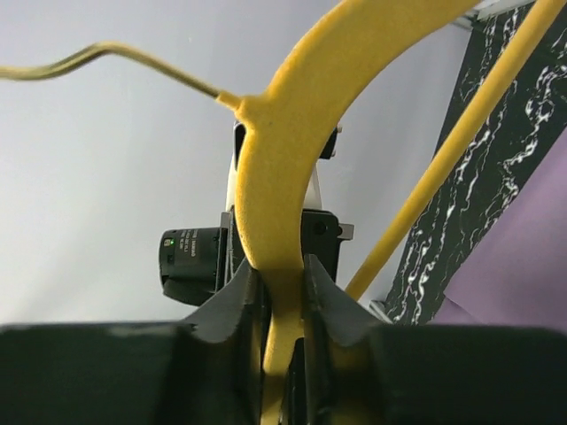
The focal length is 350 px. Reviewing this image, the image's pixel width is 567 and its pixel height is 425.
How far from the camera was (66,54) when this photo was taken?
25.99 inches

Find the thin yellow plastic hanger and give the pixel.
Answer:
[275,159]

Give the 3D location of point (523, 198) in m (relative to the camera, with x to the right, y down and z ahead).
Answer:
(0.363, -0.027, 0.528)

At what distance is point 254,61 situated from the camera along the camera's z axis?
73.0 centimetres

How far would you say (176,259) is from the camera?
0.268 meters

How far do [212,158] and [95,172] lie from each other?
0.245m

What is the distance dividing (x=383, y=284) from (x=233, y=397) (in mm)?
907

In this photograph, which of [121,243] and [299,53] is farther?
[121,243]

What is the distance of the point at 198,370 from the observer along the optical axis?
4.4 cm

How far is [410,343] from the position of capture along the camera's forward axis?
3.3 cm

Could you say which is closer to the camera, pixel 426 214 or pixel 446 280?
pixel 446 280

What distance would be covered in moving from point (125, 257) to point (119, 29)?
473 mm

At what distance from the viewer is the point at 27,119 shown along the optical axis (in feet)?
2.220

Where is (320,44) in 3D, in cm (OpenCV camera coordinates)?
(0.8, -4.2, 8.4)

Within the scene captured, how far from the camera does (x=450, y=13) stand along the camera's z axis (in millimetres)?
87

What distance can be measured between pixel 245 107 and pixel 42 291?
890mm

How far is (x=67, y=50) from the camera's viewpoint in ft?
2.163

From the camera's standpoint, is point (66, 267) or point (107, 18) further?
point (66, 267)
